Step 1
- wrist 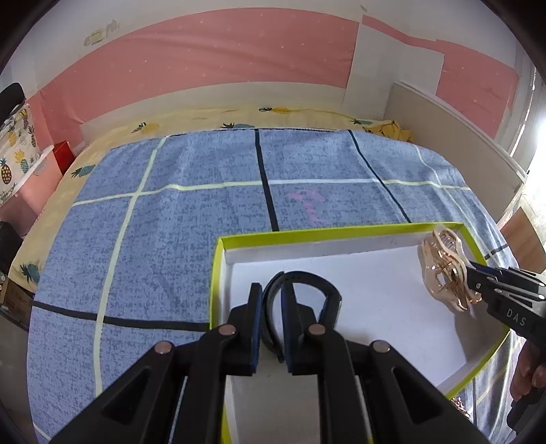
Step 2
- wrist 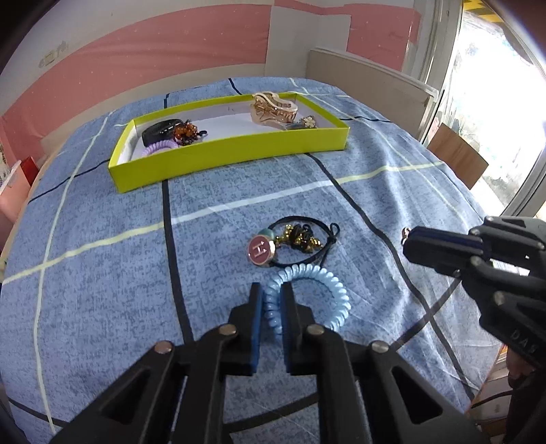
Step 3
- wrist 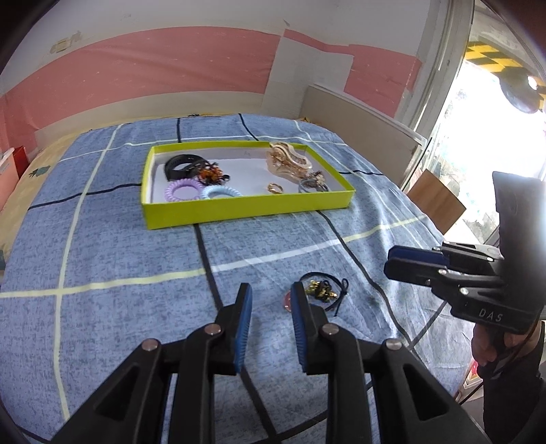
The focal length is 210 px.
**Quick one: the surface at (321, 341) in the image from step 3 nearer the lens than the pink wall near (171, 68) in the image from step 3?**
yes

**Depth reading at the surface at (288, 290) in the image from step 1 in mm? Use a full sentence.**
Seen from the camera, the surface at (288, 290) in the image from step 1 lies at a depth of 111 millimeters.

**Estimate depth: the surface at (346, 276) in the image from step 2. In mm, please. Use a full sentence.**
The image puts the surface at (346, 276) in the image from step 2 at a depth of 139 millimeters.

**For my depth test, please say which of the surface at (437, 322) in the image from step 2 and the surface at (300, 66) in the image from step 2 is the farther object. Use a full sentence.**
Of the surface at (437, 322) in the image from step 2 and the surface at (300, 66) in the image from step 2, the more distant from the viewpoint is the surface at (300, 66) in the image from step 2.

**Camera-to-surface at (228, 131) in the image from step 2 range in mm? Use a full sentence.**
The distance between the camera and the surface at (228, 131) in the image from step 2 comes out to 254 millimeters.

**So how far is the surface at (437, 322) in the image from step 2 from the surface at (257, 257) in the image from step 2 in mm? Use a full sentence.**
The vector from the surface at (437, 322) in the image from step 2 to the surface at (257, 257) in the image from step 2 has a length of 152 millimeters.

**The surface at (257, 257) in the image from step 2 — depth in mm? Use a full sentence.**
Relative to the camera, the surface at (257, 257) in the image from step 2 sits at a depth of 139 millimeters.

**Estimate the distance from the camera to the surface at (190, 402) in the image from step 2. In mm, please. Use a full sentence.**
Measured from the camera, the surface at (190, 402) in the image from step 2 is 42 millimeters away.

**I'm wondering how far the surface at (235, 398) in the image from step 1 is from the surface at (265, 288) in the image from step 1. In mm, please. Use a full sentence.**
The estimated distance from the surface at (235, 398) in the image from step 1 to the surface at (265, 288) in the image from step 1 is 82 millimeters.

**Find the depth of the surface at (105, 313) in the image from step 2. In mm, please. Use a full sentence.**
The surface at (105, 313) in the image from step 2 is at a depth of 106 millimeters.

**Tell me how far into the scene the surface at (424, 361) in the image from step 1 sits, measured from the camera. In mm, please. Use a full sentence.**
From where the picture was taken, the surface at (424, 361) in the image from step 1 is about 113 millimeters away.

